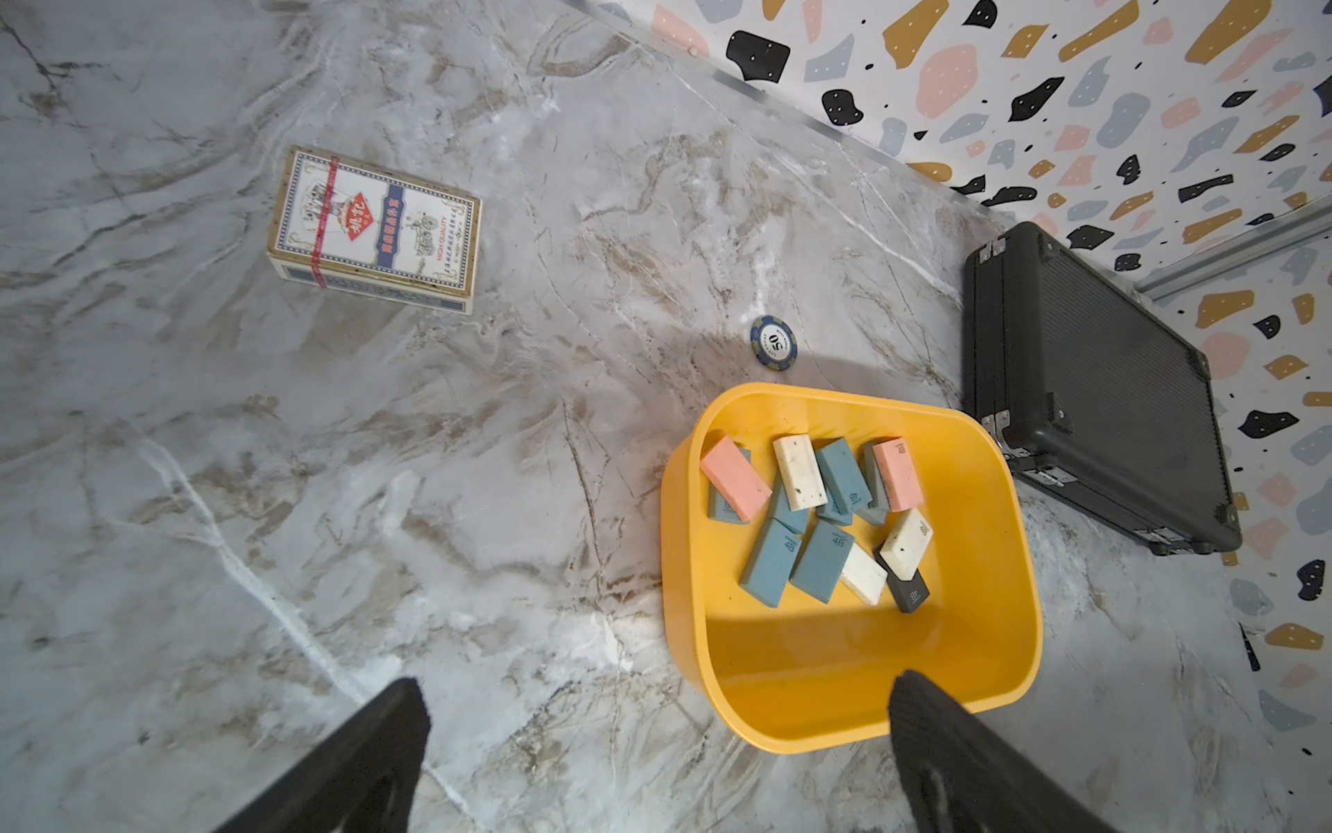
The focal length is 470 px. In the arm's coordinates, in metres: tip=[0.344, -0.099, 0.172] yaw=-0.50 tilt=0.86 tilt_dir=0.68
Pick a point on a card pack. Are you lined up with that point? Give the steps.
Card pack: pixel (375, 231)
Where the gripper would land if it went straight down: (528, 635)
Offset right in the image ~ -0.092 m
Offset up in the image ~ 0.180 m
Image right, in the arm's axes = (cos(yaw), sin(yaw)) = (cos(-0.50), sin(-0.50)) = (0.878, -0.479)
Image up, in the arm's axes = (-sin(yaw), cos(yaw)) = (0.479, 0.878)
Move = offset right * image right + offset up * image up = -0.092 * (0.878, -0.479) + 0.180 * (0.479, 0.878) = (0.005, 0.202) m
New position = tip + move = (0.344, -0.099) + (0.005, 0.202) = (0.349, 0.103) m
Length of the move = sqrt(0.005**2 + 0.202**2) = 0.202 m
Lined up (within 0.02 m)? 0.202 >= 0.02, so no
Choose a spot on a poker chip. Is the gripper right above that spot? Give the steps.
Poker chip: pixel (772, 342)
Where the gripper would land if it went straight down: (528, 635)
Offset right in the image ~ 0.158 m
Offset up in the image ~ 0.181 m
Image right, in the arm's axes = (cos(yaw), sin(yaw)) = (cos(-0.50), sin(-0.50)) = (0.878, -0.479)
Image up, in the arm's axes = (-sin(yaw), cos(yaw)) = (0.479, 0.878)
Move = offset right * image right + offset up * image up = 0.158 * (0.878, -0.479) + 0.181 * (0.479, 0.878) = (0.225, 0.083) m
New position = tip + move = (0.344, -0.099) + (0.225, 0.083) = (0.569, -0.016) m
Length of the move = sqrt(0.225**2 + 0.083**2) = 0.240 m
Lined up (within 0.02 m)? 0.240 >= 0.02, so no
